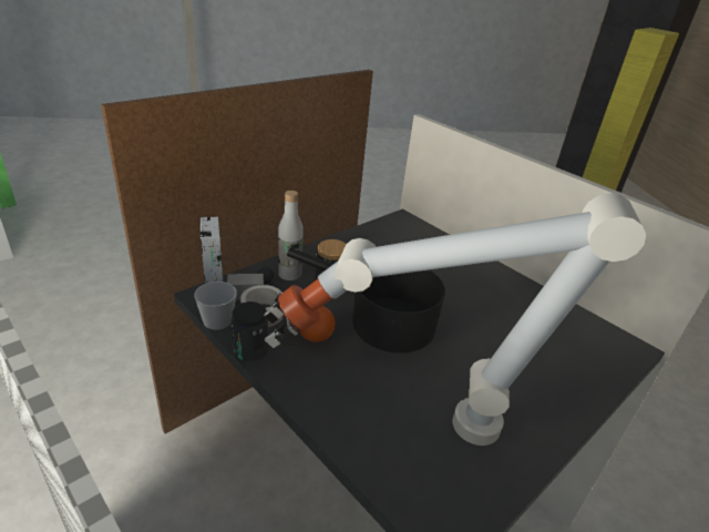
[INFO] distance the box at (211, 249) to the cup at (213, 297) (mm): 118
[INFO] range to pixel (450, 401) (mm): 1018
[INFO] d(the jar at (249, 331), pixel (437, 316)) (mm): 400
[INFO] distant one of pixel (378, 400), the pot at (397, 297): pot at (397, 297)
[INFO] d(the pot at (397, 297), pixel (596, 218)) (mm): 644
